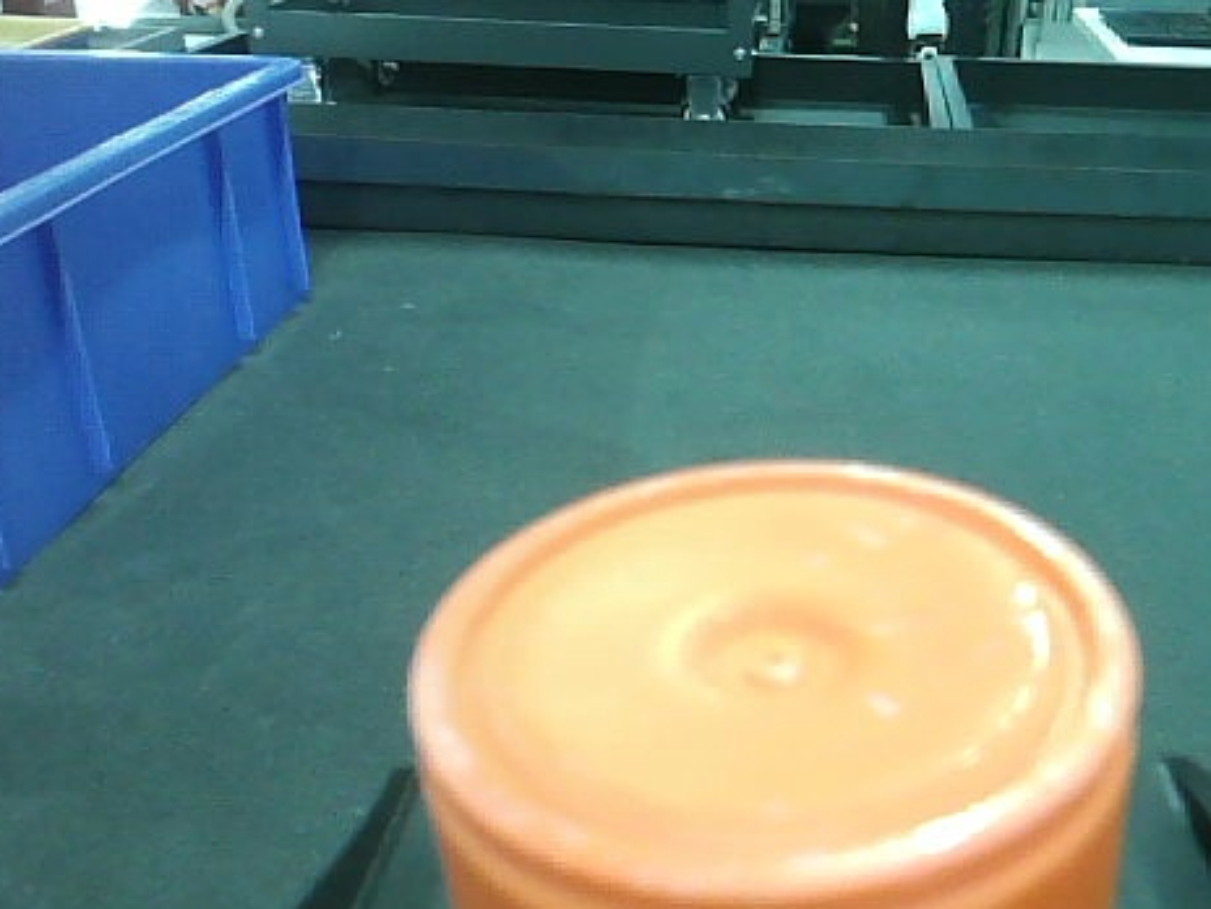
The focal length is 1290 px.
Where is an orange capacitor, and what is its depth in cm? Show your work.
Pixel: (779, 698)
Opposite edges: (431, 813), (1126, 813)
Apparent span = 1126 − 431 = 695 px
True span ≈ 4.1 cm
Depth = focal length × true span / apparent span = 1290 × 4.1 / 695 = 7.6 cm
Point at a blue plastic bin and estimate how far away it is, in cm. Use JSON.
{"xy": [84, 280], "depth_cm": 67.7}
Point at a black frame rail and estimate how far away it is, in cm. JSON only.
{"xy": [985, 160], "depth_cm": 109.1}
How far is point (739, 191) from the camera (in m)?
1.08
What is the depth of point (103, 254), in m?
0.69
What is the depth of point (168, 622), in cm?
60.8
